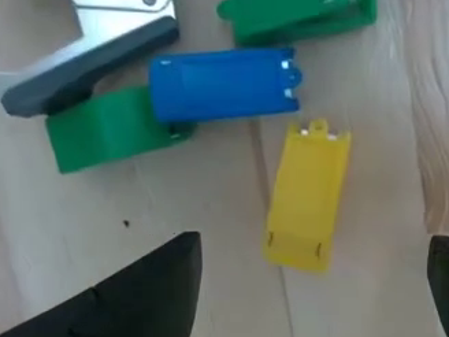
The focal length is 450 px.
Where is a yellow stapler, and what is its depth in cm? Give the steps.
Pixel: (307, 195)
Edges: (293, 267), (321, 119)
Apparent span = √((321 − 293)² + (267 − 119)²) = 151 px
Physical span ≈ 3.9 cm
Depth = focal length × physical span / apparent span = 450 × 3.9 / 151 = 11.6 cm
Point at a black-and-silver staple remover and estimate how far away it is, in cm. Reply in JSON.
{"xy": [125, 26], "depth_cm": 12.2}
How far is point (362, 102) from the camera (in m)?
0.13
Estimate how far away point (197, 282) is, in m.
0.10
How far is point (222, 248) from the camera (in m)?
0.14
